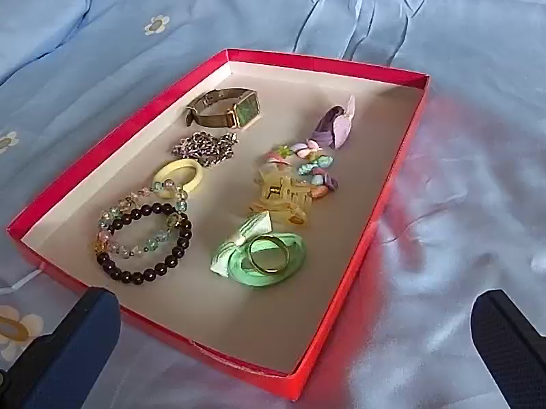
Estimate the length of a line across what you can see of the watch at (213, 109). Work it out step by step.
Real size ≈ 6.6 cm
Edge pixels: (186, 109), (260, 109)
Apparent size = 260 − 186 = 74 px
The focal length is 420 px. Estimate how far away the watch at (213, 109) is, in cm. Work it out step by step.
Distance = focal length × real size ÷ apparent size = 420 × 6.6 ÷ 74 = 37.5 cm
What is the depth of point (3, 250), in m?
0.245
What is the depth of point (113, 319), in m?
0.097
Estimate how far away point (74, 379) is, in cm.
7.4
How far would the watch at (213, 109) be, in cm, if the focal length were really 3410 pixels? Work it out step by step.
Distance = focal length × real size ÷ apparent size = 3410 × 6.6 ÷ 74 = 304.1 cm
